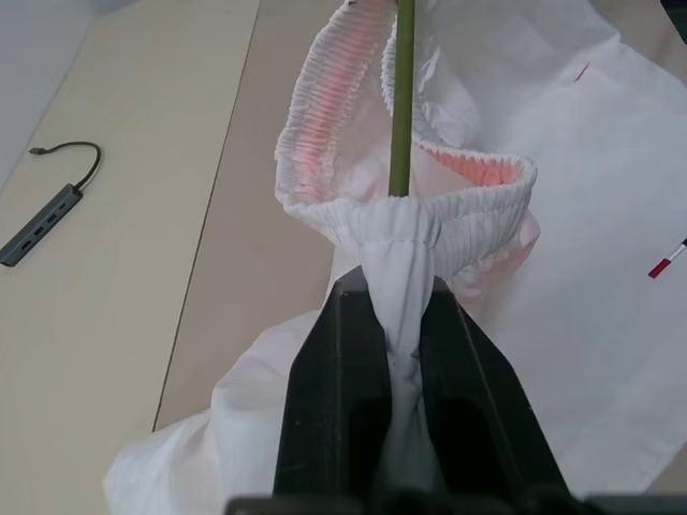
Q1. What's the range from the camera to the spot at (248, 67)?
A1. 19.2 in.

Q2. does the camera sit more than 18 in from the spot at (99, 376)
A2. No.

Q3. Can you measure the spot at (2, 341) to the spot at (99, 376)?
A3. 6.9 in.

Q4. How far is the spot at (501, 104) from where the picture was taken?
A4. 10.4 in.

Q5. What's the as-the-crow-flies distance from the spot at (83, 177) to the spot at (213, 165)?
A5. 8.5 in.

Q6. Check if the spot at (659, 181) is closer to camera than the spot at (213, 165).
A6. Yes.

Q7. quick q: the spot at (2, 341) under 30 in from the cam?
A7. Yes.

